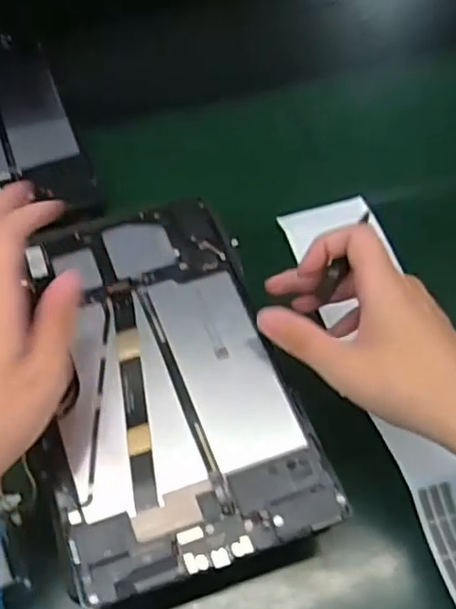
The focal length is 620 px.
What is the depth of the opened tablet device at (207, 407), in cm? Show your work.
Edges: (89, 222), (220, 571)
Real size ≈ 22.4 cm
Apparent size = √((220 - 89)² + (571 - 222)²) = 373 px
Distance from the camera = focal length × real size / apparent size = 620 × 22.4 / 373 = 37.2 cm
